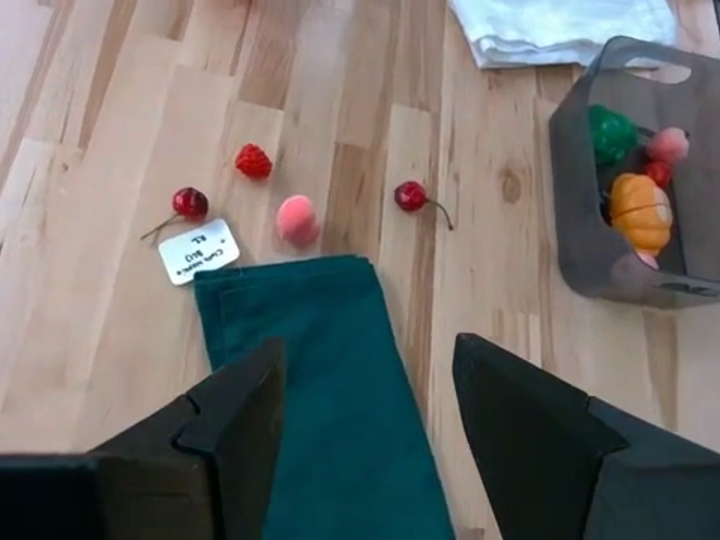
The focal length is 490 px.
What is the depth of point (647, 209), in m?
0.389
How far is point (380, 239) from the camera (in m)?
0.373
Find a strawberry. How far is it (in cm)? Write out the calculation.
Location: (252, 161)
Endpoints: (237, 152), (270, 172)
Size in the image = sqrt((270 - 237)^2 + (172 - 152)^2) = 39 px
True size: about 2.8 cm
Depth = focal length * true size / size in the image = 490 * 2.8 / 39 = 35.2 cm
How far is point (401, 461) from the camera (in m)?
0.315
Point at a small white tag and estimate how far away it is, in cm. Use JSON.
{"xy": [198, 249], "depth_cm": 34.0}
